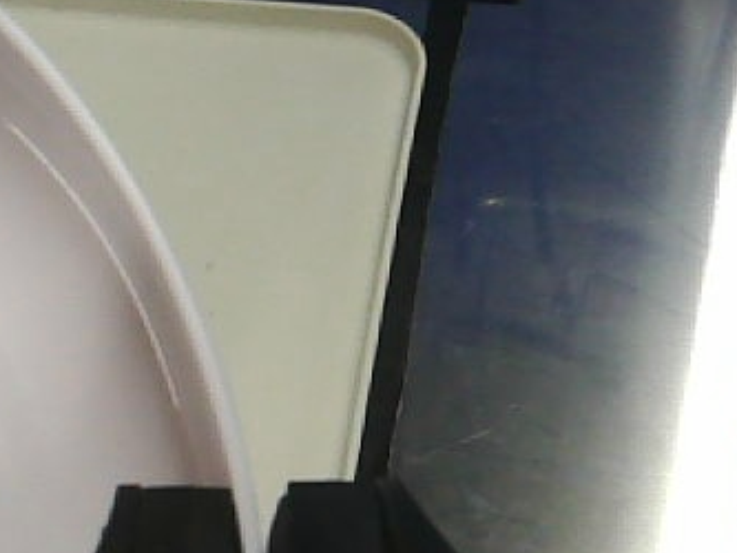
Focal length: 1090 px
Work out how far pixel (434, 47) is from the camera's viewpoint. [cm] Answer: 47.7
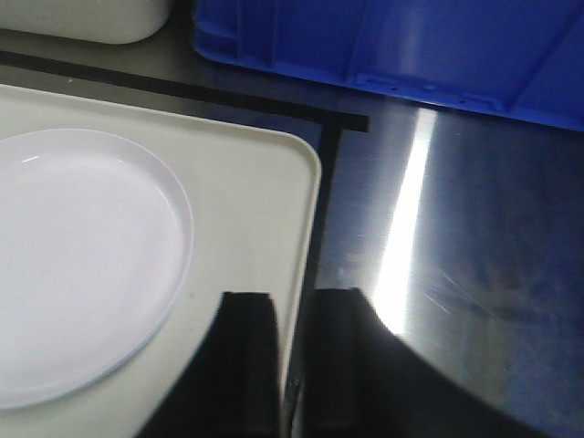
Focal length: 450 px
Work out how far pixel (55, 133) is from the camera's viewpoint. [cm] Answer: 32.2
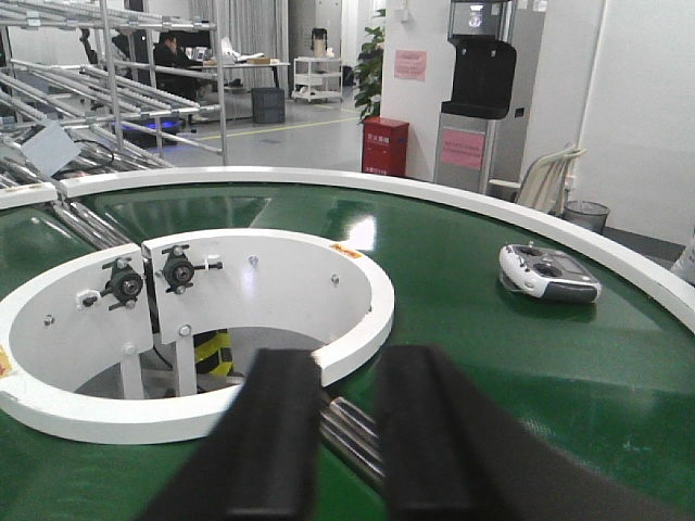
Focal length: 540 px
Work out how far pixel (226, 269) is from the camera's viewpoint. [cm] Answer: 115.1
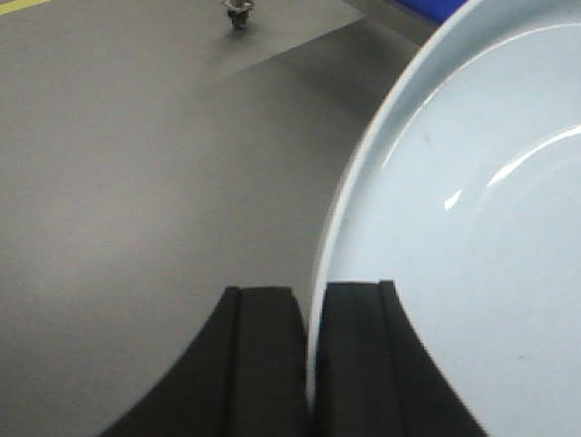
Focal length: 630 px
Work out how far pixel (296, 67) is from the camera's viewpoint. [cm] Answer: 202.0
